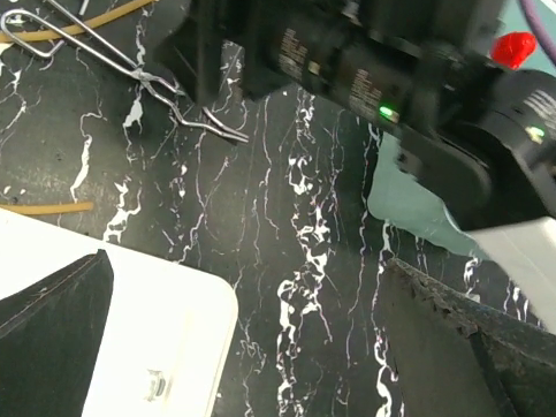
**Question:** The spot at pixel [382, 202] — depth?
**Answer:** That's 560 mm.

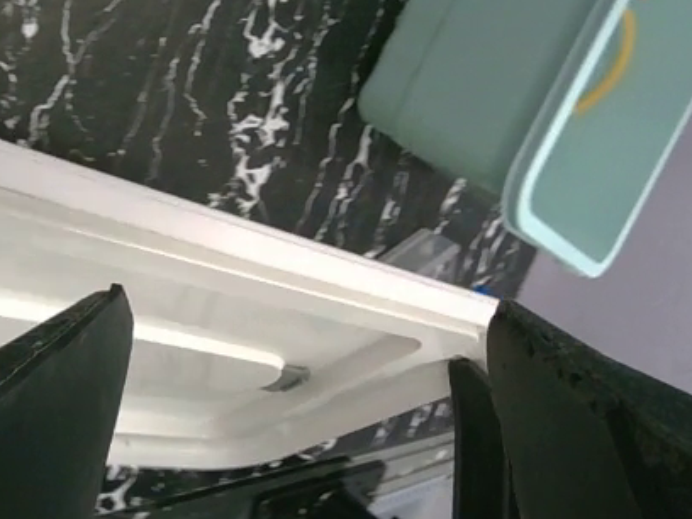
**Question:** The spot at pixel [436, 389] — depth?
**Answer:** That's 325 mm.

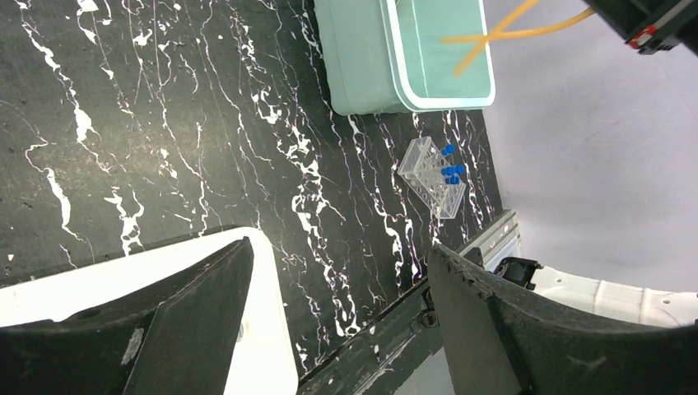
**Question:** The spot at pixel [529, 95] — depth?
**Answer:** That's 727 mm.

